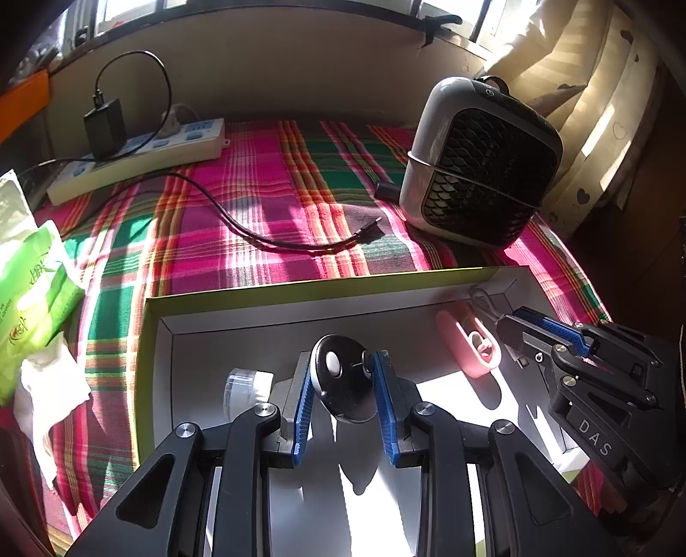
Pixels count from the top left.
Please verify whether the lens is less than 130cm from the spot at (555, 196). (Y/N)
Y.
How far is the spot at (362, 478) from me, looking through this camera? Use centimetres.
About 10.2cm.
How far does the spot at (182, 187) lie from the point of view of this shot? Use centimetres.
About 20.1cm.
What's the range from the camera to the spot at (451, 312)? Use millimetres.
About 149mm.
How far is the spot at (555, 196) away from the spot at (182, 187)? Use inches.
About 35.4in.
